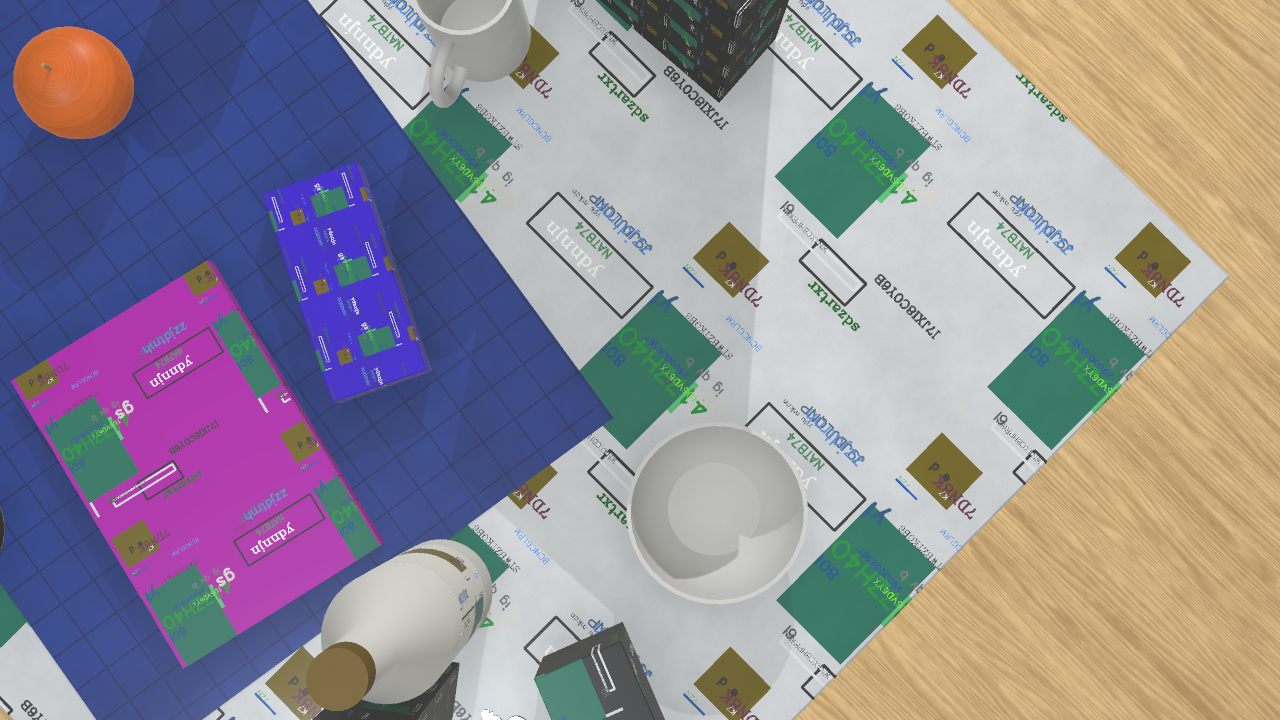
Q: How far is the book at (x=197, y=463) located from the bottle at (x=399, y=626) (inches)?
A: 11.7
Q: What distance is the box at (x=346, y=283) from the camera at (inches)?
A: 34.4
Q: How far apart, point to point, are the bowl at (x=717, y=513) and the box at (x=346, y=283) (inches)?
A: 12.3
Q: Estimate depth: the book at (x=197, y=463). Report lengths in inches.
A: 34.7
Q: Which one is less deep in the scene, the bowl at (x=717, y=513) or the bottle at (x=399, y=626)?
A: bottle
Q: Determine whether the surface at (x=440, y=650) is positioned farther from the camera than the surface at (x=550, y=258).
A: Nope.
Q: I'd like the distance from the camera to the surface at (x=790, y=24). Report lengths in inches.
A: 35.8
